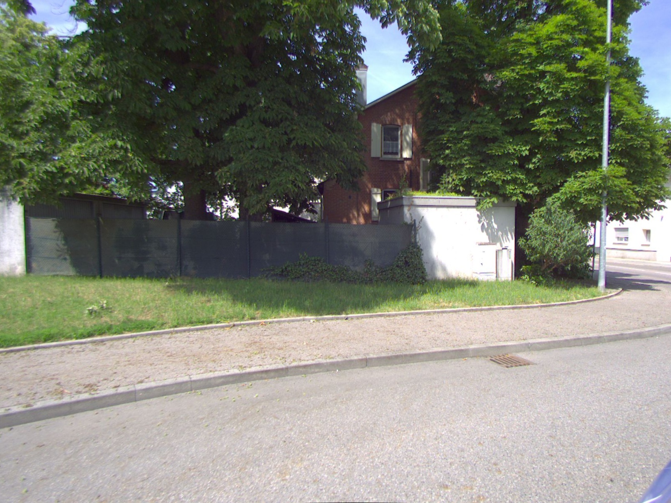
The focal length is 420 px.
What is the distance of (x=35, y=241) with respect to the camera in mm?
11295

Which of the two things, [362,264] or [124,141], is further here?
[362,264]

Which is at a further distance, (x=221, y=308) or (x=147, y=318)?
(x=221, y=308)

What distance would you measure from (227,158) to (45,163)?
12.1ft

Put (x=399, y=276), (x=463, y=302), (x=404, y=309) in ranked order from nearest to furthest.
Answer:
(x=404, y=309) → (x=463, y=302) → (x=399, y=276)

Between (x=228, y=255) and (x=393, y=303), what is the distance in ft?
16.4

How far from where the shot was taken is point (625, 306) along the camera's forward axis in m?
8.43

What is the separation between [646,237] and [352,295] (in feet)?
110

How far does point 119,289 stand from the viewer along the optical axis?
329 inches

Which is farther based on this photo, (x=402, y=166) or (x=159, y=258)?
(x=402, y=166)

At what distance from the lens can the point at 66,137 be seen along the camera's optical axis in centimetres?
897

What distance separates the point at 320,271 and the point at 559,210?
6.30 meters

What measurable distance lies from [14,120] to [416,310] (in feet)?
29.8

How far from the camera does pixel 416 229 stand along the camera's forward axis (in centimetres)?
1043

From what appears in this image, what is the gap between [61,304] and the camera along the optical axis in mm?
6742

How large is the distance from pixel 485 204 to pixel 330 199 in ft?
30.1

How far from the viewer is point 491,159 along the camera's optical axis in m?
11.9

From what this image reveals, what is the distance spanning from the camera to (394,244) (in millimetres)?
10548

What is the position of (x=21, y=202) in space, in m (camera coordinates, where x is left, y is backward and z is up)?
(6.67, -9.22, 1.01)

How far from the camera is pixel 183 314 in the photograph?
6.48m

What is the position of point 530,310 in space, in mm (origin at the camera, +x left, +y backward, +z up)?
(-3779, -7897, -1099)

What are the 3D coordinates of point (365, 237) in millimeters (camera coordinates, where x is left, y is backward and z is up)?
(-766, -10597, 335)

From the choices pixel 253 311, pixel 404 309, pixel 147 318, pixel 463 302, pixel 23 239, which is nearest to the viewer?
pixel 147 318
